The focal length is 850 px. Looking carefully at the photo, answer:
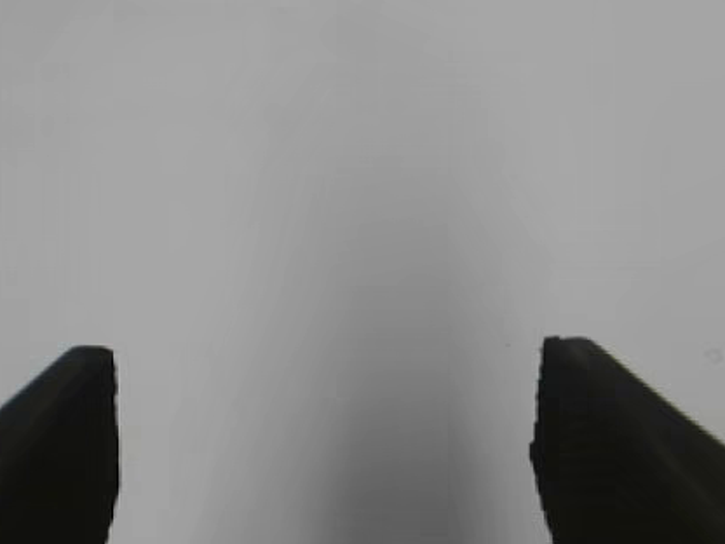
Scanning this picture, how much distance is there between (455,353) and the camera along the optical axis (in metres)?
0.376

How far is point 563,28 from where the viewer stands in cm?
44.4

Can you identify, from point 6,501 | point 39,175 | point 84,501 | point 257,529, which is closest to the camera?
point 6,501

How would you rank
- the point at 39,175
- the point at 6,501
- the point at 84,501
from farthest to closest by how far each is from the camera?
1. the point at 39,175
2. the point at 84,501
3. the point at 6,501

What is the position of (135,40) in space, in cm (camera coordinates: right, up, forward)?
(-11.5, 11.7, 42.7)

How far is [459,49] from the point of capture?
0.436 meters

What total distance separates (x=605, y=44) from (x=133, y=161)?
24.6 cm

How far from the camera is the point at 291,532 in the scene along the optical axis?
34.6cm

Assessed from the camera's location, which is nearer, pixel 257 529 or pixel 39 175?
pixel 257 529

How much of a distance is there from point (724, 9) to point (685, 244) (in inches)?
5.63

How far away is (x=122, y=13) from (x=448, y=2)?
0.558 ft

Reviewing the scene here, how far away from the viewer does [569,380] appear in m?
0.108

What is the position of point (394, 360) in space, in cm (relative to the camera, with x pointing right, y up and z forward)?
(1.4, -3.8, 37.3)

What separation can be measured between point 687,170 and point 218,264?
227 millimetres

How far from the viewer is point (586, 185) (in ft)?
1.342

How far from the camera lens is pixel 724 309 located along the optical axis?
0.389 meters

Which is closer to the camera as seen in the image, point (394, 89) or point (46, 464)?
point (46, 464)

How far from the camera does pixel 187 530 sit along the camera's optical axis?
34.3 cm

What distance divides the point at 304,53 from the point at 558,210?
0.490 feet

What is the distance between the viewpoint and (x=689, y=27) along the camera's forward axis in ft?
1.467

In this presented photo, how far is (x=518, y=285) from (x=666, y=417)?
0.966 feet

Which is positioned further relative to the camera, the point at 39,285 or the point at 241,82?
the point at 241,82

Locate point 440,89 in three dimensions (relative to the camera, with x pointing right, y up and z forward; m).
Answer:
(0.039, 0.091, 0.426)
